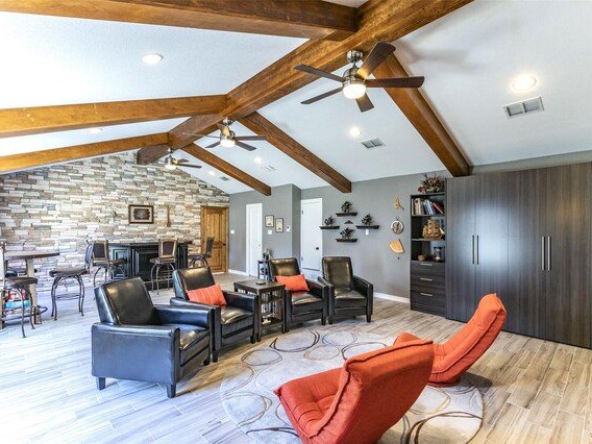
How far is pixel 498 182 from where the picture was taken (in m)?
4.58

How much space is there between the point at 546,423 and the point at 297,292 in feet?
10.3

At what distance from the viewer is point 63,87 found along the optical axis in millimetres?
3143

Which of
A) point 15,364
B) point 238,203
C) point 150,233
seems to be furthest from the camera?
point 238,203

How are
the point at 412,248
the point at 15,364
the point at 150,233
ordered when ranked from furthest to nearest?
the point at 150,233 > the point at 412,248 > the point at 15,364

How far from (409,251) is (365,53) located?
413cm

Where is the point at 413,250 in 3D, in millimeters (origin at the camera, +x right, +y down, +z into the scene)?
(2171, 530, 5809)

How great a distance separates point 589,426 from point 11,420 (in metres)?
4.44

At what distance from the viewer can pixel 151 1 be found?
2008 mm

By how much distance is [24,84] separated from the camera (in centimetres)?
289

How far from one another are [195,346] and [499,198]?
4.49 meters

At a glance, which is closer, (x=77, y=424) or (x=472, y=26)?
(x=77, y=424)

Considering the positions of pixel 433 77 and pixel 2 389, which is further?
pixel 433 77

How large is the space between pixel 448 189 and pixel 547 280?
185cm

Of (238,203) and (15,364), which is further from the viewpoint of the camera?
(238,203)

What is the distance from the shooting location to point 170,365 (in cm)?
273

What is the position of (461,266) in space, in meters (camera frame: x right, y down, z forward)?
(2.61, 0.70, 4.95)

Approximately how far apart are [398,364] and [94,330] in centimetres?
268

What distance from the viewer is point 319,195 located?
26.4 ft

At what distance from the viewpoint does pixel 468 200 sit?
4887 mm

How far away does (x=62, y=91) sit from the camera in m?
3.23

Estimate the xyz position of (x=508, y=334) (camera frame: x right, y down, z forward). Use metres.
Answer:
(3.00, 1.59, 4.41)

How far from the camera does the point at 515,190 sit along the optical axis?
4416 mm
